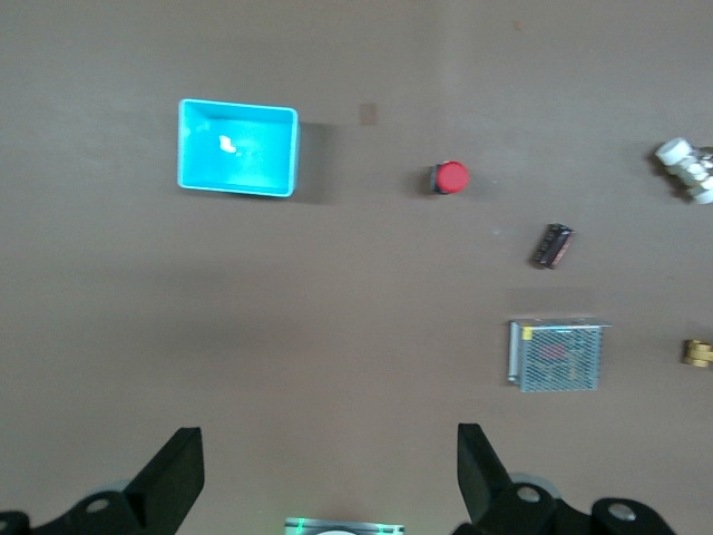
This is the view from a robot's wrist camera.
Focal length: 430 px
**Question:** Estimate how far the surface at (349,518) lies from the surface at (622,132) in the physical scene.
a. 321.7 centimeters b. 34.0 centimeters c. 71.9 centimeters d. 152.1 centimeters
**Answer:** c.

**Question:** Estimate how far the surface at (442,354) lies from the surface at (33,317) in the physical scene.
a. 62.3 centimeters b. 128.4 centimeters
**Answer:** a.

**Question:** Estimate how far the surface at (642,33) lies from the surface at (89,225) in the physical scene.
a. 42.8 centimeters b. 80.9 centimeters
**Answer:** b.

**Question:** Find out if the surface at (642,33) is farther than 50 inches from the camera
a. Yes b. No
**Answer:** b.

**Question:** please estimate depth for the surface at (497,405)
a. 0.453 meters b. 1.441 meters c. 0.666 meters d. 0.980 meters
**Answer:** c.

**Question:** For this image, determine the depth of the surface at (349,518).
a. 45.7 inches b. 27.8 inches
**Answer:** b.

